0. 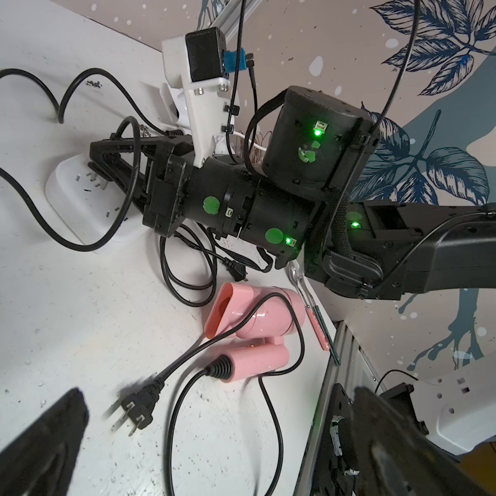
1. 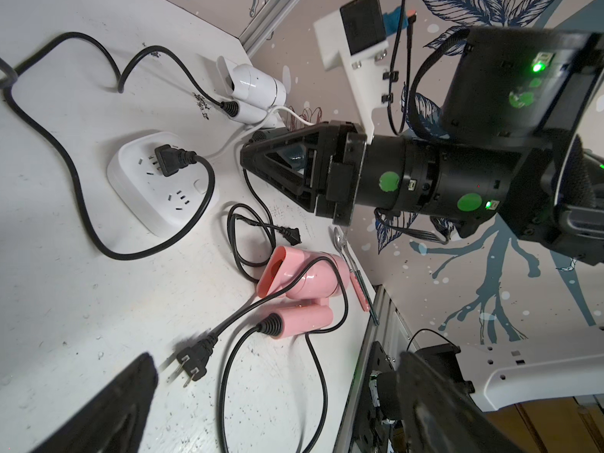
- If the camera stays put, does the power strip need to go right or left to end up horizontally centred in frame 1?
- Right
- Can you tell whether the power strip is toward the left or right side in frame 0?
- Left
